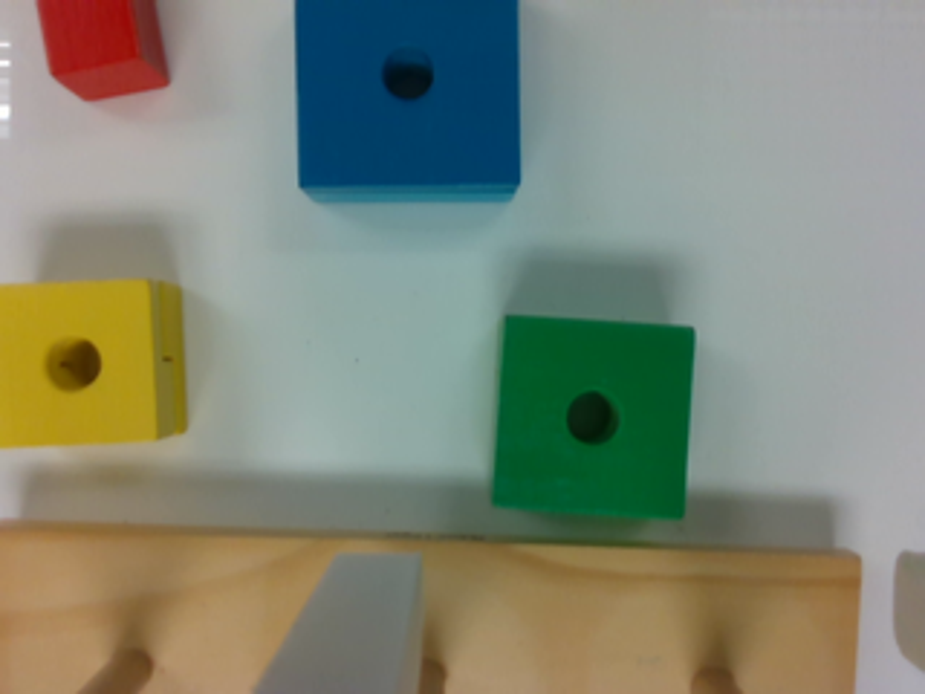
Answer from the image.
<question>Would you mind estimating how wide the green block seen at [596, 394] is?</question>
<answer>2 inches.</answer>
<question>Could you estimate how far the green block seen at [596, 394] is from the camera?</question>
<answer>11 inches.</answer>
